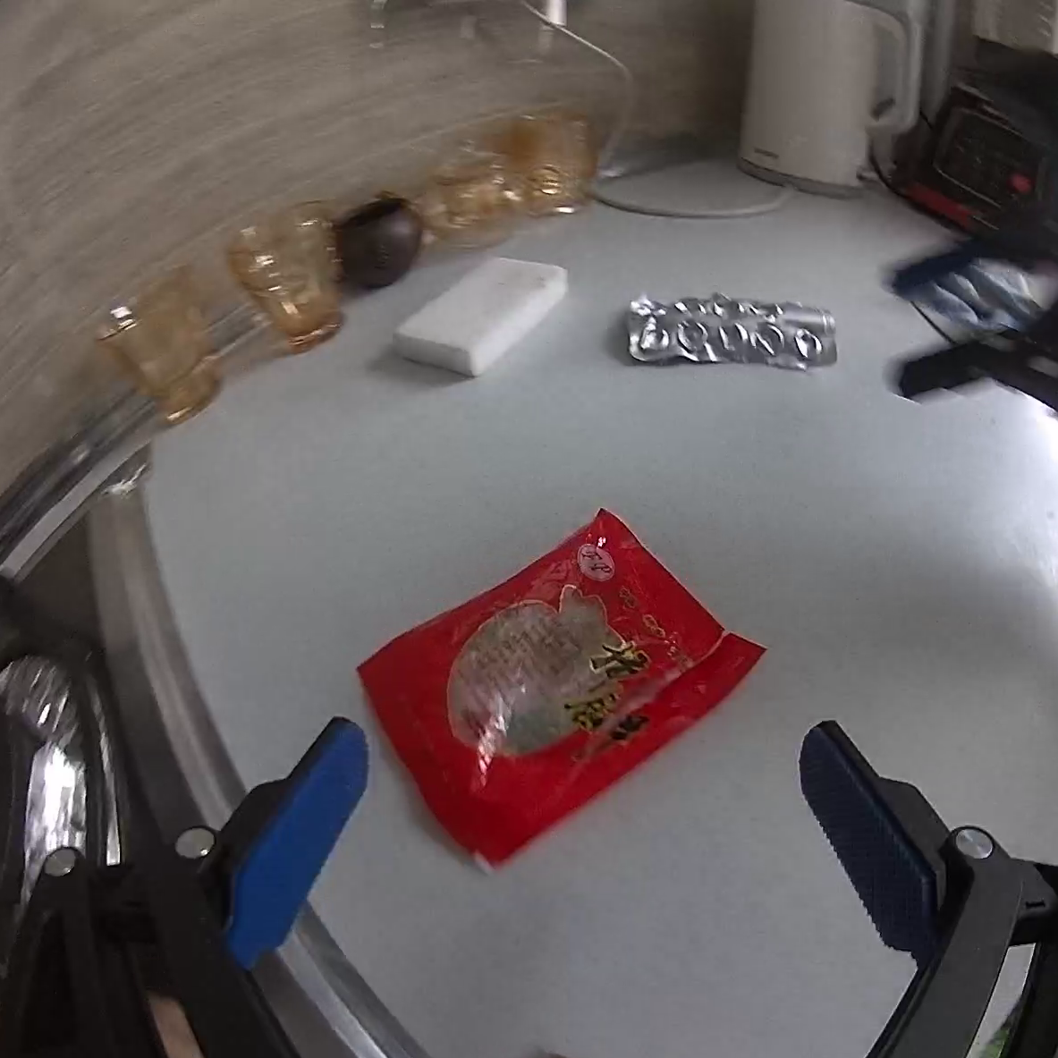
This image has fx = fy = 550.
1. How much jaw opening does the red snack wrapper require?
Approximately 116 mm.
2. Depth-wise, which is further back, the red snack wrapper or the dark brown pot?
That's the dark brown pot.
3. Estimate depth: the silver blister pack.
Maybe 269 mm.
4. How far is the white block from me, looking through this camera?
Around 281 mm.
